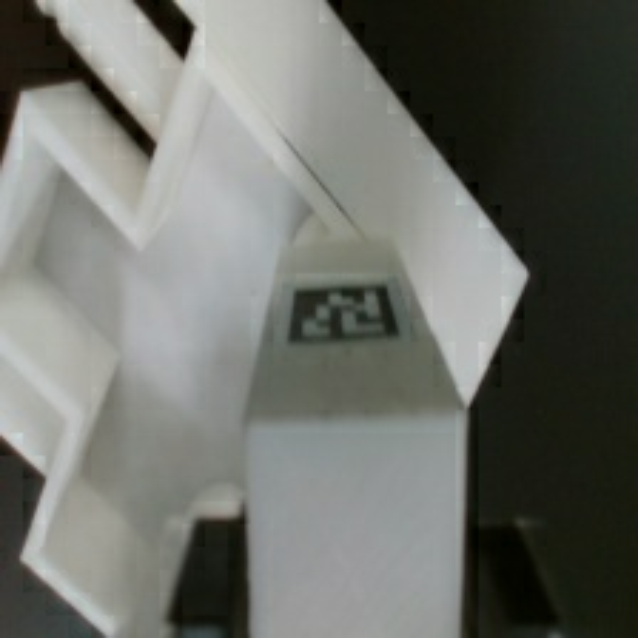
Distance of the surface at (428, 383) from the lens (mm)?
Roughly 63 millimetres from the viewpoint.
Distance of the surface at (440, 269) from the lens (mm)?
Roughly 118 millimetres from the viewpoint.
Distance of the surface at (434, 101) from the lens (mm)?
Roughly 139 millimetres from the viewpoint.
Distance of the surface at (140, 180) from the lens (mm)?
Roughly 128 millimetres from the viewpoint.
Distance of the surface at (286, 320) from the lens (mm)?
Roughly 78 millimetres from the viewpoint.
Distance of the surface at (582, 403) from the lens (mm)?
Roughly 159 millimetres from the viewpoint.
